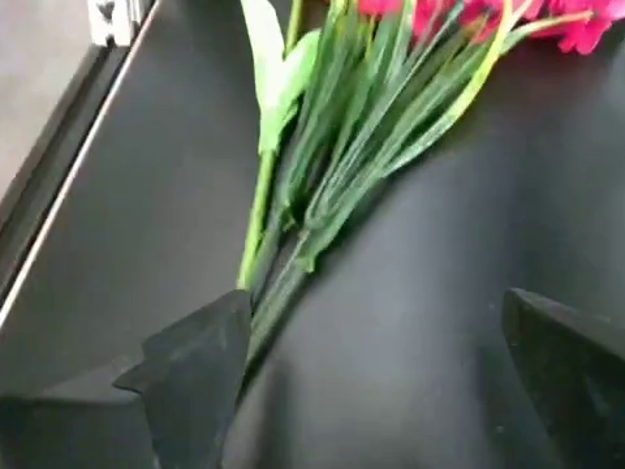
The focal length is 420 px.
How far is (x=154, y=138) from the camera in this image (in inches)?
7.39

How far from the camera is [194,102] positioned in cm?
19.7

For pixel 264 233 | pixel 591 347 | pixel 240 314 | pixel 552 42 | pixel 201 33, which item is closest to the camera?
pixel 591 347

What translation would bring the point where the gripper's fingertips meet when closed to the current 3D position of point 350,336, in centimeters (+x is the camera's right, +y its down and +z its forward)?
(-0.7, 1.4, 2.5)

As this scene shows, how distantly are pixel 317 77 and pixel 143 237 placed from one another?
8.8 centimetres

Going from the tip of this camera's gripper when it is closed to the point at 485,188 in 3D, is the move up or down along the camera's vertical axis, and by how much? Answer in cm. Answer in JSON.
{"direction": "up", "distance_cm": 3.6}

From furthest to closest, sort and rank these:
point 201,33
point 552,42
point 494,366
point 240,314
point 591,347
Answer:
point 201,33 > point 552,42 > point 494,366 > point 240,314 > point 591,347

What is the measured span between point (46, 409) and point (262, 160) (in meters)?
0.129

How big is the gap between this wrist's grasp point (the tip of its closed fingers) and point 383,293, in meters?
0.031

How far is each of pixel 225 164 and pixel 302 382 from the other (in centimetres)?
9.2

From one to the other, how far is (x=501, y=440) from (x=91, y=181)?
17.5 cm

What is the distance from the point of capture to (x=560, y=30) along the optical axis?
0.181 metres

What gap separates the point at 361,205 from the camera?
157 millimetres

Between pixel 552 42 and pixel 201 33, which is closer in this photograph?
pixel 552 42

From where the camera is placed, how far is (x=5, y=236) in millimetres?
171

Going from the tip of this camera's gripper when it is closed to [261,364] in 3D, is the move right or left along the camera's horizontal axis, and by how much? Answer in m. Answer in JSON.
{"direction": "left", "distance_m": 0.035}

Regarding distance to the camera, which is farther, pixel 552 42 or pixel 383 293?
pixel 552 42

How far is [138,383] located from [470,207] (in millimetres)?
126

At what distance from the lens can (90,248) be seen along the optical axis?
162 millimetres

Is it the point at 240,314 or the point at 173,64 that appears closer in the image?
the point at 240,314

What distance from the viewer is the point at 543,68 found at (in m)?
0.185

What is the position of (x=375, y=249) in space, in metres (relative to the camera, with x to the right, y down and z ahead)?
(0.022, 0.005, 0.147)

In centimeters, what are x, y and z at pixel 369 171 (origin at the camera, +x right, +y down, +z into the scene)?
(2.0, -2.2, 14.8)

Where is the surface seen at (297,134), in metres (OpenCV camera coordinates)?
(-0.005, -0.037, 0.159)

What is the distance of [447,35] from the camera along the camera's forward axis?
0.553 ft

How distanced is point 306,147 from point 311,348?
70mm

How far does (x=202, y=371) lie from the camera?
0.077 metres
